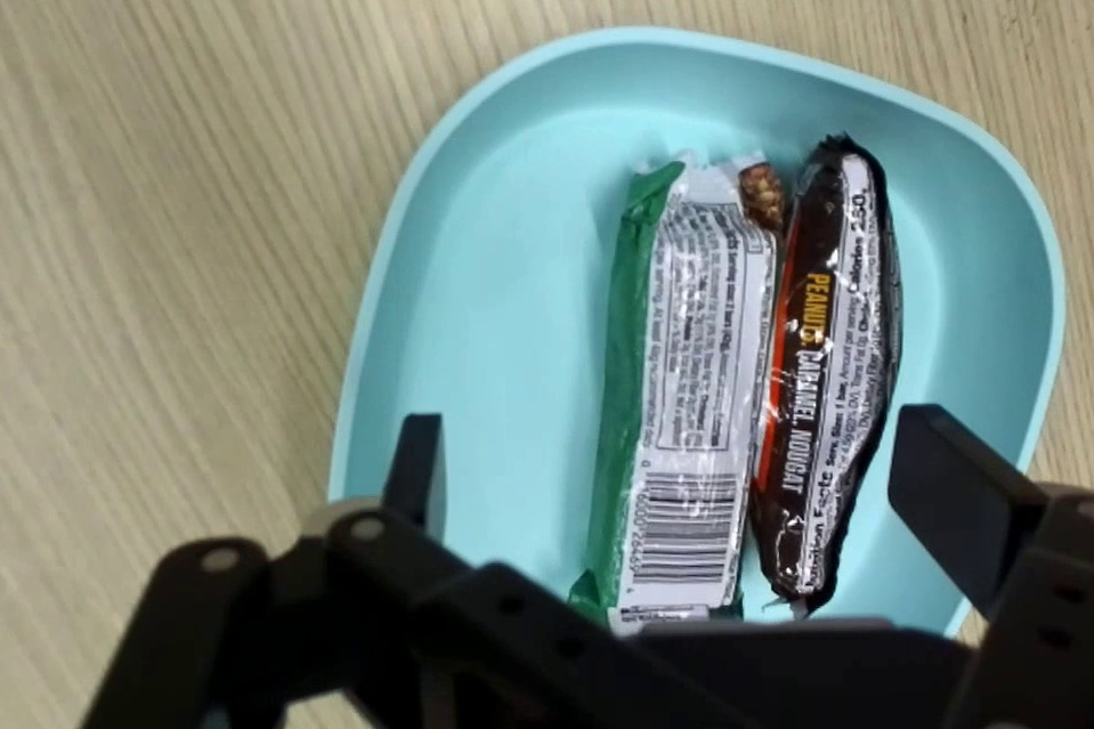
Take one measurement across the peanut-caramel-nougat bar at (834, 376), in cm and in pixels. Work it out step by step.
Actual size: about 3.0 cm
Opposite edges: (775, 368), (892, 385)
Size in the image = sqrt((892 - 775)^2 + (385 - 368)^2) = 118 px
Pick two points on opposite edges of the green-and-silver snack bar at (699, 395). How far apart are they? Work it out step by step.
Actual size: about 4.0 cm
Opposite edges: (604, 384), (760, 403)
Size in the image = sqrt((760 - 604)^2 + (403 - 384)^2) = 157 px
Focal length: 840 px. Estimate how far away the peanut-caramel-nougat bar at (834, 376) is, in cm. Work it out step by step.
Distance from the camera = focal length * actual size / size in the image = 840 * 3.0 / 118 = 21.4 cm
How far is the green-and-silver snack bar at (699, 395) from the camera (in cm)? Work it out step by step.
Distance from the camera = focal length * actual size / size in the image = 840 * 4.0 / 157 = 21.4 cm
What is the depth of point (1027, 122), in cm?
23.5
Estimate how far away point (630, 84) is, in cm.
21.1
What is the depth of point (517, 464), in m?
0.23
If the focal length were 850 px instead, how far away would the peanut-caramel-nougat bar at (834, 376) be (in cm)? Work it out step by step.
Distance from the camera = focal length * actual size / size in the image = 850 * 3.0 / 118 = 21.6 cm
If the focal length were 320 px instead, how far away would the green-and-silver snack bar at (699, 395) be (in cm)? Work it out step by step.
Distance from the camera = focal length * actual size / size in the image = 320 * 4.0 / 157 = 8.2 cm
